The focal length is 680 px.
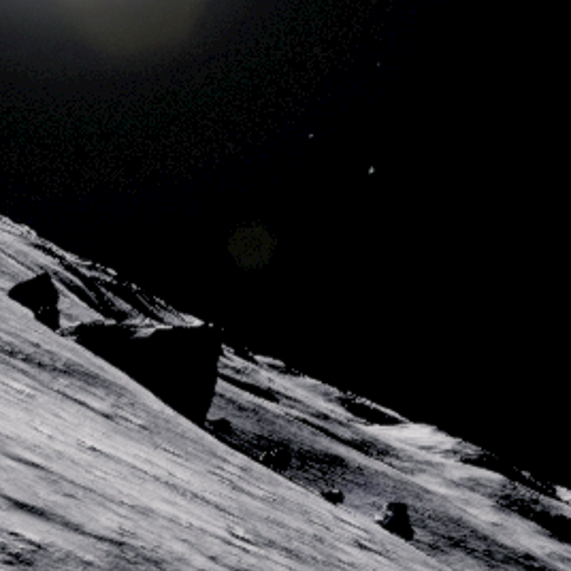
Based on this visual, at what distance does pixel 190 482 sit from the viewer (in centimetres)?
2026

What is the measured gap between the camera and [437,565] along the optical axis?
28.6 meters

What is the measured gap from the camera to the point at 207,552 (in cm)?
1438

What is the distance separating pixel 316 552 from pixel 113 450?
6.62m

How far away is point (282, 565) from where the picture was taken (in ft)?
53.3

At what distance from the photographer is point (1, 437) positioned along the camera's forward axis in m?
15.2

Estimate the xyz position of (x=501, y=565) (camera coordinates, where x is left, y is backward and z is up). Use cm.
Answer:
(-2451, -7355, -3212)

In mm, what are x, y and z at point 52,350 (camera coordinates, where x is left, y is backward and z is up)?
(11154, -32744, -3366)

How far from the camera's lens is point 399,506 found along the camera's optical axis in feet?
124

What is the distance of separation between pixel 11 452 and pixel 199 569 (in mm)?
4872

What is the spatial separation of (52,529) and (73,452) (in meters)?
5.74

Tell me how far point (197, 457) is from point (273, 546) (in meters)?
7.57

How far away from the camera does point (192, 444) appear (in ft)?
88.1

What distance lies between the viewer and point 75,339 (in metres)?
48.8

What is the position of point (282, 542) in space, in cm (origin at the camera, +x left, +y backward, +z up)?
(9, -1859, -737)

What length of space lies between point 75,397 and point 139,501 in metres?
9.68

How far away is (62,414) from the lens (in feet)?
68.0

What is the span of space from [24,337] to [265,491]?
1461cm
